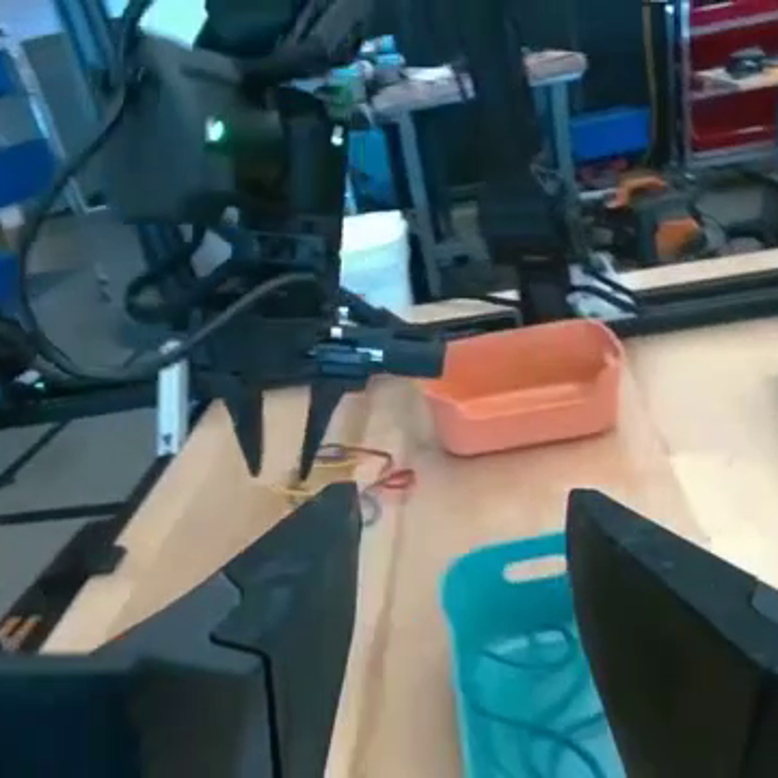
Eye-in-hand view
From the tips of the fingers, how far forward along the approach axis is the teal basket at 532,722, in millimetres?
About 156 millimetres.
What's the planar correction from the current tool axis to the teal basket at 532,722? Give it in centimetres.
It's 5.1 centimetres to the right and 20.2 centimetres down in the gripper's frame.
